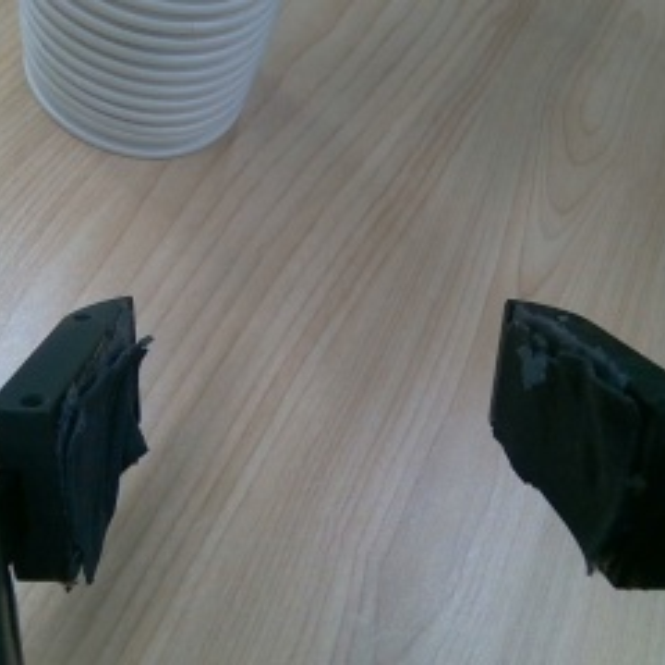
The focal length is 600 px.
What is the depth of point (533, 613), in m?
0.164
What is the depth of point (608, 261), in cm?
22.5
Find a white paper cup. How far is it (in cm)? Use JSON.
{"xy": [142, 65], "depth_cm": 15.5}
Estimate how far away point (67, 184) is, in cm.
17.7
